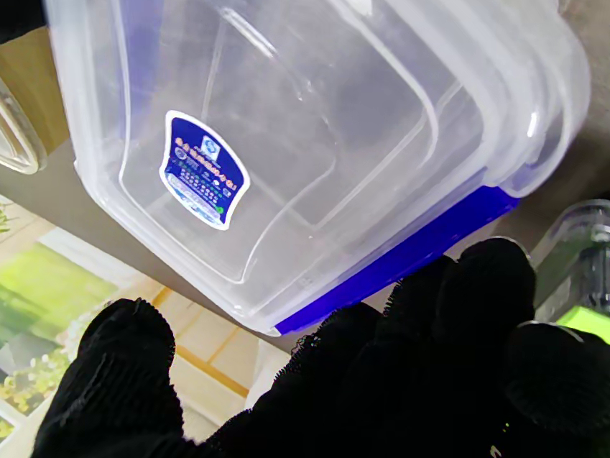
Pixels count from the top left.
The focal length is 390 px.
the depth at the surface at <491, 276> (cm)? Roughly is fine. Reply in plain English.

The camera is separated from the surface at <491, 276> by 10 cm.

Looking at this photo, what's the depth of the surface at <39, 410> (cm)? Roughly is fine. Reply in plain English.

Looking through the camera, the surface at <39, 410> is about 39 cm away.

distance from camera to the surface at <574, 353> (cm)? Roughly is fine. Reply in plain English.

The z-distance from the camera to the surface at <574, 353> is 8 cm.

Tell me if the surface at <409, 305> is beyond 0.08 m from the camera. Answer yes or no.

yes

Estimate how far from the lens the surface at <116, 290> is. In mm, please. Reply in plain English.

The estimated depth of the surface at <116, 290> from the camera is 502 mm.

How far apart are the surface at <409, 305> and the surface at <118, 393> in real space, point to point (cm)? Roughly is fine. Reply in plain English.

The real-world distance between the surface at <409, 305> and the surface at <118, 393> is approximately 9 cm.

